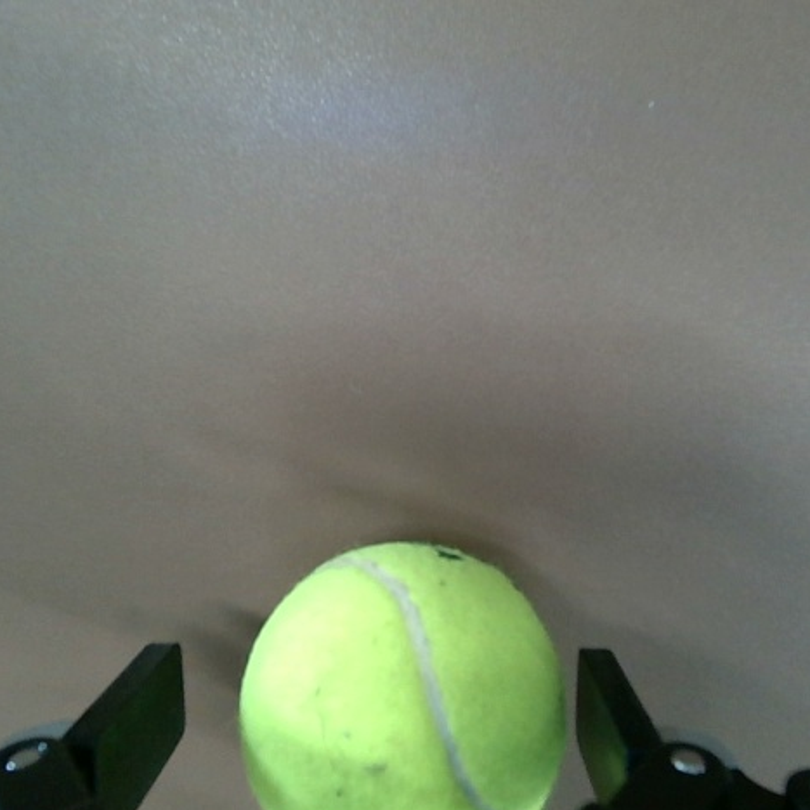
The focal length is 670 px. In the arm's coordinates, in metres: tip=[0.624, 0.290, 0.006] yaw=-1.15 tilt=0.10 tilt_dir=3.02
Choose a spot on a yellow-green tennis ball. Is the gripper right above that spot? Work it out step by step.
Yellow-green tennis ball: at (401, 694)
Spot straight below the gripper: (386, 663)
Error right in the picture ≈ 0.008 m
Error up in the picture ≈ 0.022 m (as if seen from straight overhead; perspective puts the point's pixel below the landing spot)
Picture right, in the arm's axes = (cos(yaw), sin(yaw)) = (cos(-1.15), sin(-1.15)) = (0.408, -0.913)
Picture up, in the arm's axes = (-sin(yaw), cos(yaw)) = (0.913, 0.408)
Move = error right × picture right + error up × picture up = 0.008 × (0.408, -0.913) + 0.022 × (0.913, 0.408) = (0.023, 0.002) m
Target = tip + move = (0.624, 0.290) + (0.023, 0.002) = (0.647, 0.292) m
Length of the move = √(0.023² + 0.002²) = 0.023 m
Lined up (within 0.02 m)? 0.023 ≥ 0.02, so no
